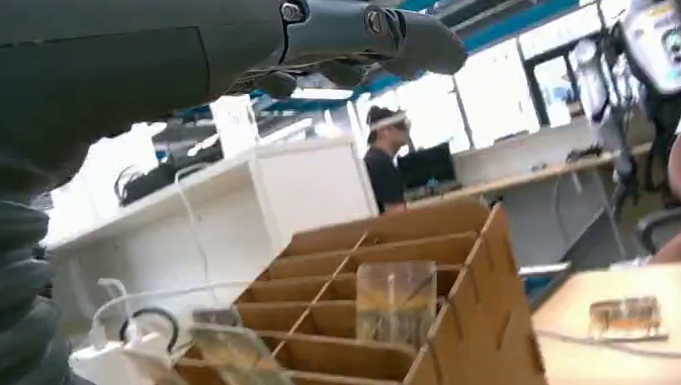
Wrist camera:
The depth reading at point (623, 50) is 1.53 m.
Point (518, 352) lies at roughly 0.24 m from the camera.
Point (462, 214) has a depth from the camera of 0.26 m.
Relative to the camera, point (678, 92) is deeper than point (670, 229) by 0.61 m.
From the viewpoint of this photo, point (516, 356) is 0.24 m away.
